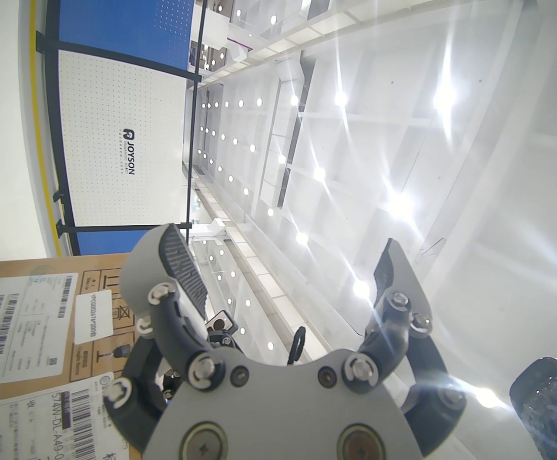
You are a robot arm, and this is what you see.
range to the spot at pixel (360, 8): 3.16 m
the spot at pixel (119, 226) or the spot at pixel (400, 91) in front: The spot at pixel (119, 226)
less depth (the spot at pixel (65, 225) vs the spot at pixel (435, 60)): The spot at pixel (65, 225)
